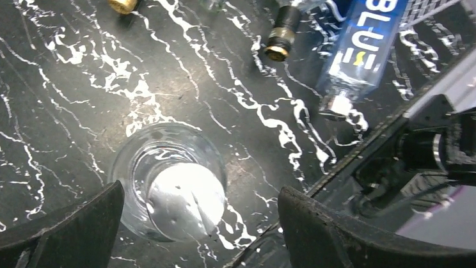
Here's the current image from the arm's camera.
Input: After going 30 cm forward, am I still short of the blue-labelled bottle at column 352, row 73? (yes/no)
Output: No
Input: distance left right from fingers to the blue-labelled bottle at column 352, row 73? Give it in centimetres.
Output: About 17.3 cm right.
